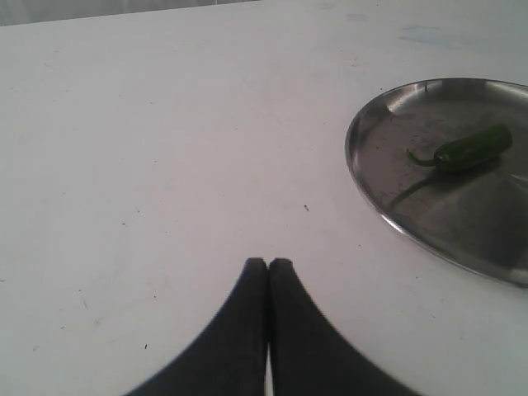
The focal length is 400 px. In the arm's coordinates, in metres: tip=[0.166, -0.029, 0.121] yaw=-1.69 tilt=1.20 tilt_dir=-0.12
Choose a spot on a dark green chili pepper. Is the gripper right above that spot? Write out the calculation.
Dark green chili pepper: pixel (472, 148)
Where the gripper would land: below the image
Offset right in the image ≈ 0.165 m
Offset up in the image ≈ 0.193 m
Image right, in the arm's axes = (cos(yaw), sin(yaw)) = (cos(-1.69), sin(-1.69)) = (-0.119, -0.993)
Image up, in the arm's axes = (-sin(yaw), cos(yaw)) = (0.993, -0.119)
Move = offset right * image right + offset up * image up = 0.165 * (-0.119, -0.993) + 0.193 * (0.993, -0.119) = (0.172, -0.187) m
New position = tip + move = (0.166, -0.029) + (0.172, -0.187) = (0.338, -0.216) m
Distance to move = sqrt(0.172^2 + (-0.187)^2) = 0.254 m
Lined up (within 0.02 m)? 0.254 >= 0.02, so no
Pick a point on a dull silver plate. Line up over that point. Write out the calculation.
Dull silver plate: pixel (371, 170)
Where the gripper would land: below the image
Offset right in the image ≈ 0.089 m
Offset up in the image ≈ 0.191 m
Image right, in the arm's axes = (cos(yaw), sin(yaw)) = (cos(-1.69), sin(-1.69)) = (-0.119, -0.993)
Image up, in the arm's axes = (-sin(yaw), cos(yaw)) = (0.993, -0.119)
Move = offset right * image right + offset up * image up = 0.089 * (-0.119, -0.993) + 0.191 * (0.993, -0.119) = (0.179, -0.111) m
New position = tip + move = (0.166, -0.029) + (0.179, -0.111) = (0.345, -0.140) m
Distance to move = sqrt(0.179^2 + (-0.111)^2) = 0.211 m
Lined up already (within 0.02 m)? 0.211 >= 0.02, so no
